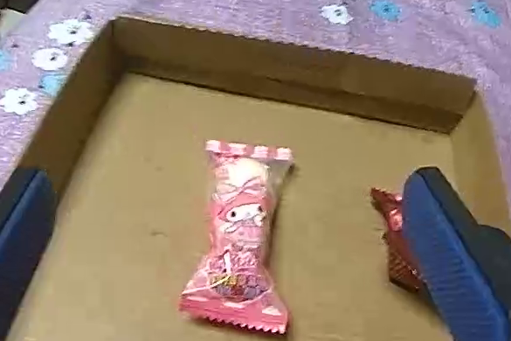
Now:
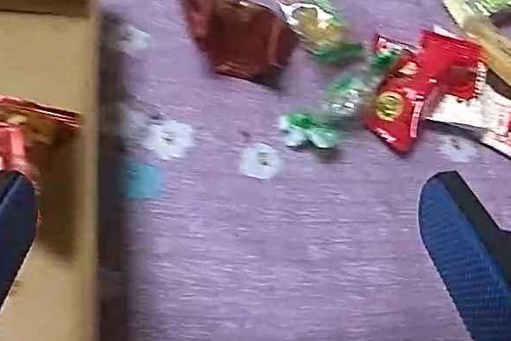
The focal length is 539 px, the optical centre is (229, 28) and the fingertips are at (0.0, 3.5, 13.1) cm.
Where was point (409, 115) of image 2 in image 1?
out of view
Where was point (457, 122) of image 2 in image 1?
out of view
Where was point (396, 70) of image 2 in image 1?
out of view
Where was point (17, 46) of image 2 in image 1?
[394, 154]
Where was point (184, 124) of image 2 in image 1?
out of view
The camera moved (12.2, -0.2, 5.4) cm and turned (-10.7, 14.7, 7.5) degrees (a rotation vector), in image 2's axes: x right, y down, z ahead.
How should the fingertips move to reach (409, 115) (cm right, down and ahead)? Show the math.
Match in image 1: out of view, so can't triangulate
Depth by eye ~ 24.0 cm
Right of the camera ~ 8.4 cm
Down from the camera ~ 4.1 cm
From the fingertips = (right, down, depth) - fingertips = (8.4, 4.1, 24.0) - (0.0, 3.5, 13.1) = (8.4, 0.6, 10.9) cm
Between the fingers? no
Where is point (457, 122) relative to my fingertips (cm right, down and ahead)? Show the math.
Match in image 1: out of view, so can't triangulate
Depth by eye ~ 24.5 cm
Right of the camera ~ 11.2 cm
Down from the camera ~ 4.6 cm
From the fingertips = (right, down, depth) - fingertips = (11.2, 4.6, 24.5) - (0.0, 3.5, 13.1) = (11.2, 1.1, 11.4) cm
Between the fingers? no
